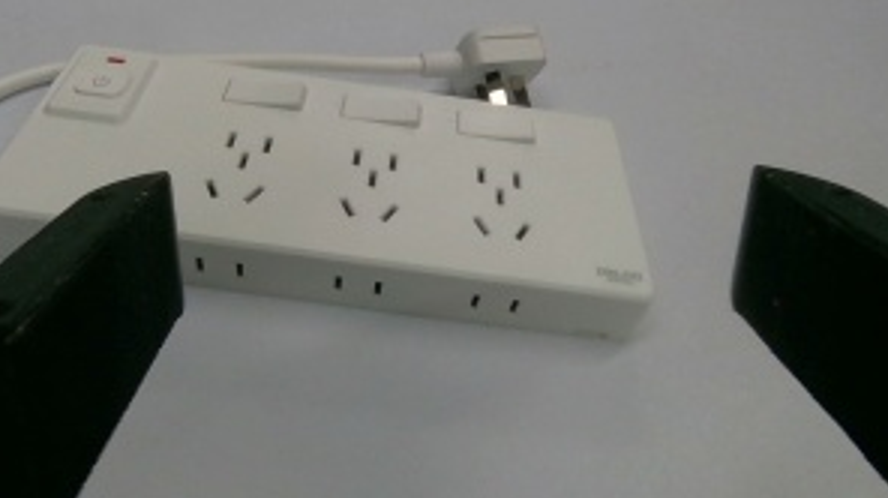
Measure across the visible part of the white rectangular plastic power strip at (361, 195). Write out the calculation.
Physical span ≈ 20.9 cm
Endpoints: (9, 145), (636, 235)
Span in pixels = √((636 - 9)² + (235 - 145)²) = 633 px
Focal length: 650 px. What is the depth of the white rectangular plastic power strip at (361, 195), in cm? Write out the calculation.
Distance from the camera = focal length × physical span / span in pixels = 650 × 20.9 / 633 = 21.5 cm
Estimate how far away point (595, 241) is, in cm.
21.4
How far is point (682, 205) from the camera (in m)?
0.264
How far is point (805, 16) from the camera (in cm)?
39.8
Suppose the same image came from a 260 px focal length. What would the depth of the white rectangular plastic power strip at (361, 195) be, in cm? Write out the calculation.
Distance from the camera = focal length × physical span / span in pixels = 260 × 20.9 / 633 = 8.6 cm
